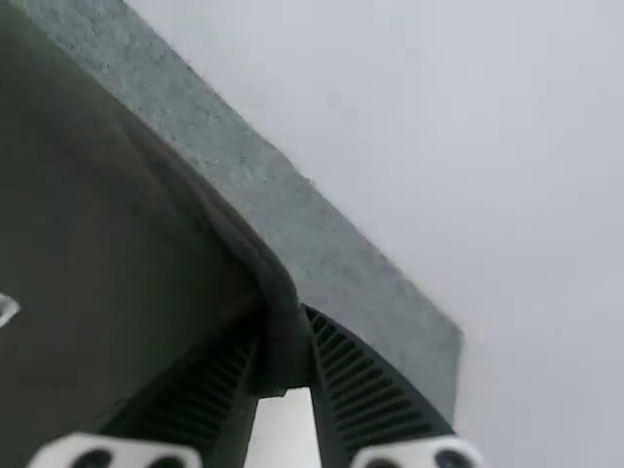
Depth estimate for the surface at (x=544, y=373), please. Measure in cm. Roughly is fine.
61 cm

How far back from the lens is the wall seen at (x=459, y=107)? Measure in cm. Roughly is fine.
43 cm

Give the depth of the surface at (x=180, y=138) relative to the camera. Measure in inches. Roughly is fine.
17 in

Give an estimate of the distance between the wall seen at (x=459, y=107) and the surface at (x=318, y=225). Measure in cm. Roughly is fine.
21 cm

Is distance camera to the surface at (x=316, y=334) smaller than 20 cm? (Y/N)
Y

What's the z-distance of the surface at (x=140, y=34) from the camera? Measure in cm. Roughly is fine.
45 cm

